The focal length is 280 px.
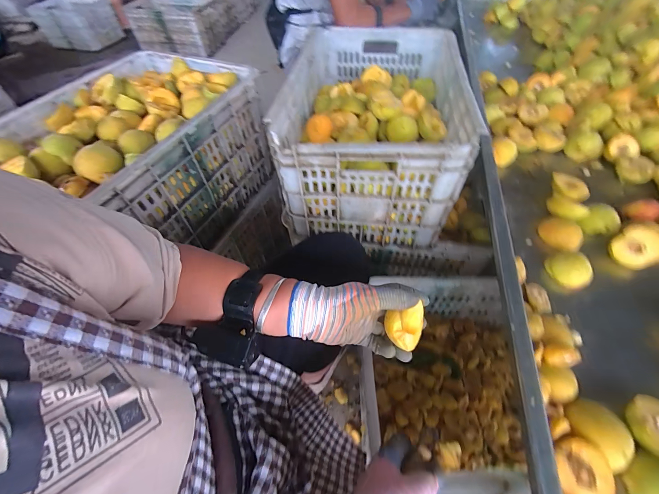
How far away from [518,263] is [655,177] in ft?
1.270

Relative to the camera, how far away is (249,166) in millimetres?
729

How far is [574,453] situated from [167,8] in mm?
3009

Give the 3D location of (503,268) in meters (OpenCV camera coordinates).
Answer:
(0.269, 0.033, 0.437)

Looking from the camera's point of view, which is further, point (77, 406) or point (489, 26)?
point (489, 26)

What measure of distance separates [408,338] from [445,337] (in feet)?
1.286

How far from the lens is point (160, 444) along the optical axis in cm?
17.6

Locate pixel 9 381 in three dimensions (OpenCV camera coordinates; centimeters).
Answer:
(-14.8, 6.3, 13.2)

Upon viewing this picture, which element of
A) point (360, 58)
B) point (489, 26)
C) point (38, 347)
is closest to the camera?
point (38, 347)

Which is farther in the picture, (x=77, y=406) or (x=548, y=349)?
(x=548, y=349)

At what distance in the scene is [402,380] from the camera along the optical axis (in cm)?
59.1

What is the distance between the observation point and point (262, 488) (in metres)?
0.271

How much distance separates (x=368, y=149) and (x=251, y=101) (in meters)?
0.370

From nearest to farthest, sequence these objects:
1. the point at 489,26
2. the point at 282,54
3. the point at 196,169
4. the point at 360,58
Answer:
the point at 196,169 → the point at 360,58 → the point at 282,54 → the point at 489,26

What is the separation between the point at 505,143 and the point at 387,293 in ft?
1.680

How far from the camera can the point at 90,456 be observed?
0.486 feet

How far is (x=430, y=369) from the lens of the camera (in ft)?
1.976

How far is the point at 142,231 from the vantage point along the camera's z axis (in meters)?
0.295

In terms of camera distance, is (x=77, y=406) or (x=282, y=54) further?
(x=282, y=54)

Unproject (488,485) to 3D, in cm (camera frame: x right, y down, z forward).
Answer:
(23.6, 35.4, 42.0)

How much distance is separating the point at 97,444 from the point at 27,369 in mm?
53

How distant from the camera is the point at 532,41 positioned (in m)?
1.068

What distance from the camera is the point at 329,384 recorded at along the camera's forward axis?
74.5 cm
